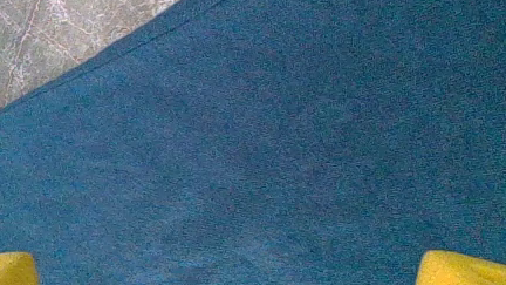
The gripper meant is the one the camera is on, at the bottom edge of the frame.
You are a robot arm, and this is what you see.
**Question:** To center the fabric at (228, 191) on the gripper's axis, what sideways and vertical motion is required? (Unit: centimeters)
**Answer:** Right 0.1 cm and down 3.3 cm.

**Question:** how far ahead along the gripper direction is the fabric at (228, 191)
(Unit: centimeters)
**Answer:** ~7.0 cm.

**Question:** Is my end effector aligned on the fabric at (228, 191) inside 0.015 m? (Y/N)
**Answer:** N.

